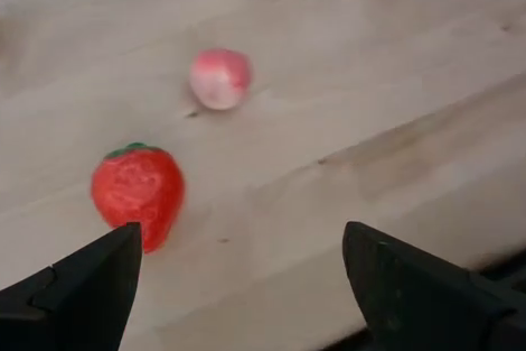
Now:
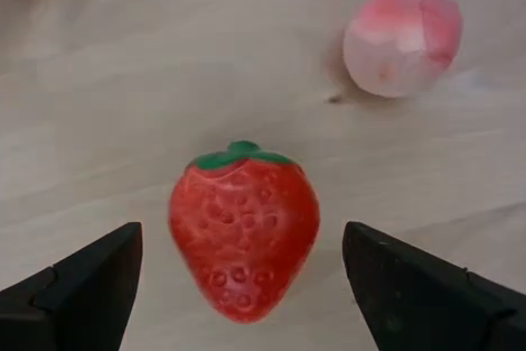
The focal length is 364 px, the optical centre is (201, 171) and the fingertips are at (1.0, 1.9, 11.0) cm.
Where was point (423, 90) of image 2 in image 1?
[239, 103]
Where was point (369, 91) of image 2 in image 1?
[209, 107]
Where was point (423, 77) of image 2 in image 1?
[233, 96]
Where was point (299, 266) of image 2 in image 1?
[175, 210]
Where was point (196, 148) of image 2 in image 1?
[106, 149]
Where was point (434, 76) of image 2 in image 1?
[239, 95]
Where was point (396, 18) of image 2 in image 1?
[213, 65]
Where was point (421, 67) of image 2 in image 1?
[230, 91]
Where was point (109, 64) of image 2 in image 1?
[41, 101]
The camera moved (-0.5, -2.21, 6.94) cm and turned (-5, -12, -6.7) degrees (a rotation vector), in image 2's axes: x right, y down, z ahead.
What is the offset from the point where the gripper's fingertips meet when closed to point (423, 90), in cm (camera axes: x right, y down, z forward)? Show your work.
Match in image 1: (239, 103)
Lens distortion: small
Without the rotation = (239, 103) rotated by (5, 12, 6.7) degrees = (331, 75)
Parallax in x = 331 - 423 = -92 px
Pixels from centre = 331 - 201 = 130 px
Depth = (focal length * move right - pixels from centre * move ahead) / parallax = (364 * (-0.5) - 130 * 6.94) / (-92) = (-182 - 902.2) / (-92) = -1084.2 / (-92) = 11.8 cm
Right of the camera = (x - centre x) * depth / focal length = (423 - 201) * 11.8 / 364 = 7.2 cm
Down from the camera = (y - centre y) * depth / focal length = (90 - 171) * 11.8 / 364 = -2.6 cm
From the fingertips = (right, down, depth) - fingertips = (7.2, -2.6, 11.8) - (1.0, 1.9, 11.0) = (6.2, -4.5, 0.8) cm
Between the fingers? no
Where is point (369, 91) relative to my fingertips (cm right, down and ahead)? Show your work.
Match in image 1: (209, 107)
Lens distortion: small
Without the rotation = (209, 107) rotated by (5, 12, 6.7) degrees = (297, 77)
Parallax in x = 297 - 369 = -72 px
Pixels from centre = 297 - 201 = 96 px
Depth = (focal length * move right - pixels from centre * move ahead) / parallax = (364 * (-0.5) - 96 * 6.94) / (-72) = (-182 - 666.24) / (-72) = -848.24 / (-72) = 11.8 cm
Right of the camera = (x - centre x) * depth / focal length = (369 - 201) * 11.8 / 364 = 5.4 cm
Down from the camera = (y - centre y) * depth / focal length = (91 - 171) * 11.8 / 364 = -2.6 cm
From the fingertips = (right, down, depth) - fingertips = (5.4, -2.6, 11.8) - (1.0, 1.9, 11.0) = (4.4, -4.5, 0.8) cm
Between the fingers? no
